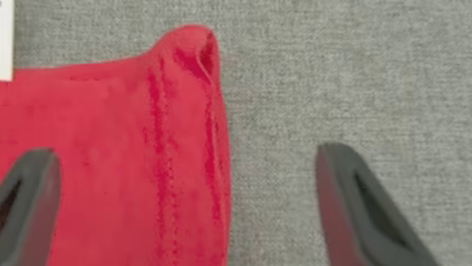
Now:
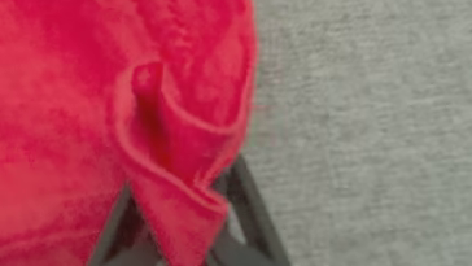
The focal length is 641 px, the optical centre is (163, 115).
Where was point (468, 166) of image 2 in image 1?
out of view
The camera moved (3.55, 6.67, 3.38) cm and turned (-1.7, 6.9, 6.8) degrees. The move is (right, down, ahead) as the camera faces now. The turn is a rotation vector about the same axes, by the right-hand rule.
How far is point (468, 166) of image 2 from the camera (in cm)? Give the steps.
In image 1: out of view, so can't triangulate
Depth by eye ≈ 11.6 cm
